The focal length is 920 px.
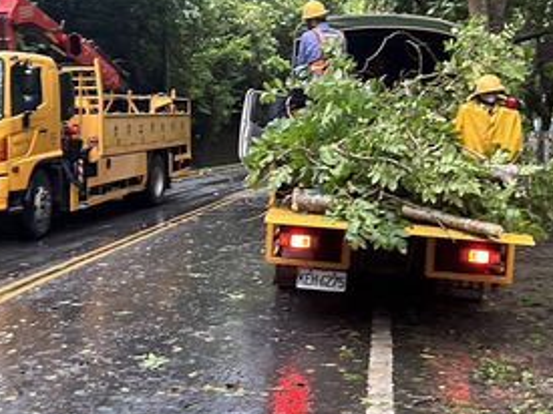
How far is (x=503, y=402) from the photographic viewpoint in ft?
18.5

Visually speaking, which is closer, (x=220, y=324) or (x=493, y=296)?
(x=220, y=324)

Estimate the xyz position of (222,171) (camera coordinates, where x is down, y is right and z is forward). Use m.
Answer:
(-1.19, -1.82, 30.68)

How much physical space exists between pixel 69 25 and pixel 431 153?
1772 centimetres

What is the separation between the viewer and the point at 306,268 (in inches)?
292

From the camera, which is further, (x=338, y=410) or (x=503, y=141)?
(x=503, y=141)

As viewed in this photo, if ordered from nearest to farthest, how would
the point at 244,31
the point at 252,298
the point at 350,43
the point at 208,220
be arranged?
the point at 252,298, the point at 350,43, the point at 208,220, the point at 244,31

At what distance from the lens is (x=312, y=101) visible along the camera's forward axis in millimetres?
7587

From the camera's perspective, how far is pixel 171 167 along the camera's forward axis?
19.1 meters

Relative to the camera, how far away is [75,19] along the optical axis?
909 inches

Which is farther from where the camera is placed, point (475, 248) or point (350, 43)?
point (350, 43)

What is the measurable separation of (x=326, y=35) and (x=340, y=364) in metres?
3.75

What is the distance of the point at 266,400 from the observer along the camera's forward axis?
558 centimetres

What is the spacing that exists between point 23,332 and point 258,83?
31.6 meters

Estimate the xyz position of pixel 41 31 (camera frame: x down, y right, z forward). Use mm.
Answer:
(-2747, -3680, 14096)

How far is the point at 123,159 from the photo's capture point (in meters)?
15.6

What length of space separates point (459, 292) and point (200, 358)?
2.52m

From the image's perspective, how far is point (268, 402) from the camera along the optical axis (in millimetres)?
5548

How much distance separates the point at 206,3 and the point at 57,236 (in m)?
13.7

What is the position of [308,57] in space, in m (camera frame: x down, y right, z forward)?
(-1.46, 0.31, 8.85)

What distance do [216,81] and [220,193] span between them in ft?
44.1

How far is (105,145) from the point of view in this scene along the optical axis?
1436 centimetres

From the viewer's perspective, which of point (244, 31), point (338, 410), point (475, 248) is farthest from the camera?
point (244, 31)
